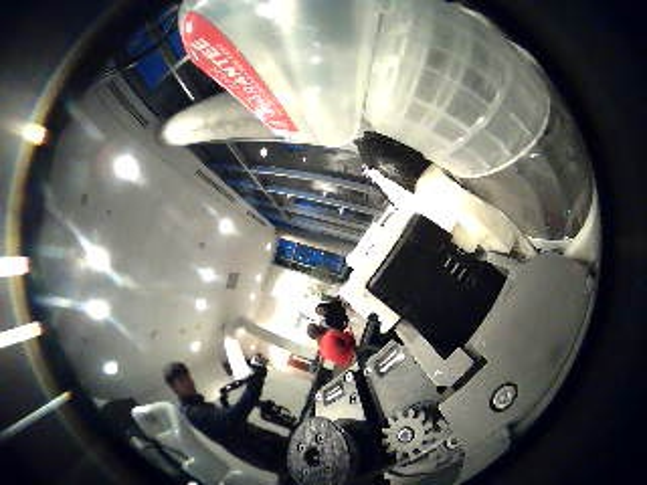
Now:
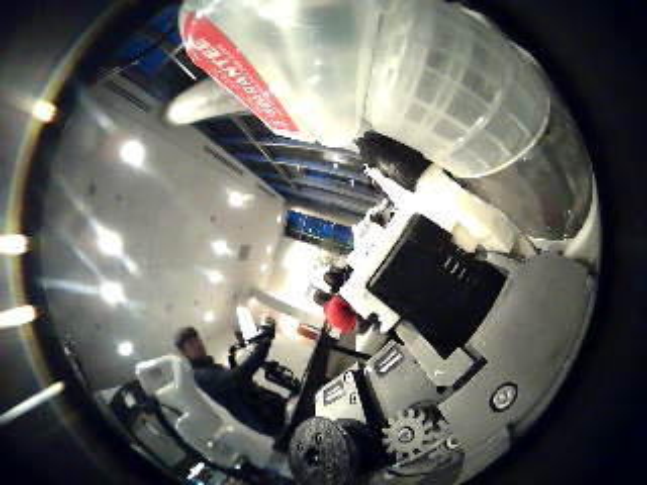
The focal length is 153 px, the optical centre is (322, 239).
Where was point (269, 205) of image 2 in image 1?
[259, 232]
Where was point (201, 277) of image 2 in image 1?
[187, 305]
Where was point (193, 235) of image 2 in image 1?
[180, 261]
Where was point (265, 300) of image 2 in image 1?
[254, 330]
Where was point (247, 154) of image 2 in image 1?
[238, 181]
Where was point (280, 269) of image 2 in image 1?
[269, 299]
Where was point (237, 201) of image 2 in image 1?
[227, 227]
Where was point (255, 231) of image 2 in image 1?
[244, 259]
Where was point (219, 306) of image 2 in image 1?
[206, 336]
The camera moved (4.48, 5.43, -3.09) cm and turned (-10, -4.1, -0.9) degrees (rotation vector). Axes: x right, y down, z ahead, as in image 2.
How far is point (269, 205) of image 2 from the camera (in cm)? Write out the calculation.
Same point in image 1: (259, 232)
Lens distortion: small
Corrected for the turn = (259, 232) rotated by (10, 4.1, 0.9) degrees = (270, 204)
Parallax in x = 270 − 269 = 1 px, too small to triangulate
Depth ≈ 540.2 cm
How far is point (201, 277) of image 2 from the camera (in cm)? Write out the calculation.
Same point in image 1: (187, 305)
Lens distortion: too large to triangulate
Depth ≈ 334.5 cm
